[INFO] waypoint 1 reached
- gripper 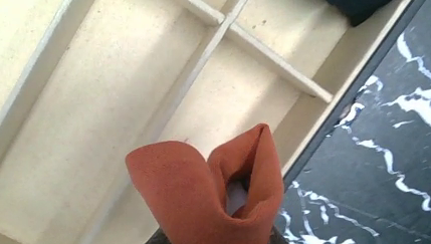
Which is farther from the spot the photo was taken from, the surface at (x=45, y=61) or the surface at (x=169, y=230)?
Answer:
The surface at (x=45, y=61)
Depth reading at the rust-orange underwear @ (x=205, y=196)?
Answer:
About 109 millimetres
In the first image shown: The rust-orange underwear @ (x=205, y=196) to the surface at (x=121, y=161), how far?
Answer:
About 138 millimetres
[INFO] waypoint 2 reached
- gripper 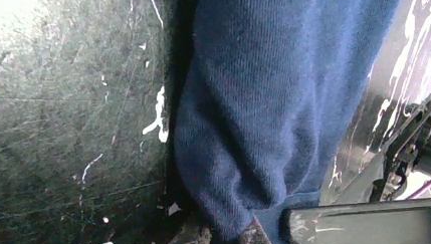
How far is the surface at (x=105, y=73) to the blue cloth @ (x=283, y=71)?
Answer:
About 49 millimetres
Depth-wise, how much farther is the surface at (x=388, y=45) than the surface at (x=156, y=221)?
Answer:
About 122 millimetres
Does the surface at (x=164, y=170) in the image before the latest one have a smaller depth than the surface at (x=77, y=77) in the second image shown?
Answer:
No
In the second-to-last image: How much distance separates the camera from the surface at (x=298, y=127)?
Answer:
About 213 millimetres
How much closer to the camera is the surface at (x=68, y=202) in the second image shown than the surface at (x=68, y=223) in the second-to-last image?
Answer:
144 millimetres
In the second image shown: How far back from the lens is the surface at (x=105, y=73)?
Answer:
About 94 millimetres
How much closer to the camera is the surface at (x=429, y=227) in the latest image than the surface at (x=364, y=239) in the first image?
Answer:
91 millimetres
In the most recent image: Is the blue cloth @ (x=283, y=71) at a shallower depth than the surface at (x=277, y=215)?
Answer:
Yes
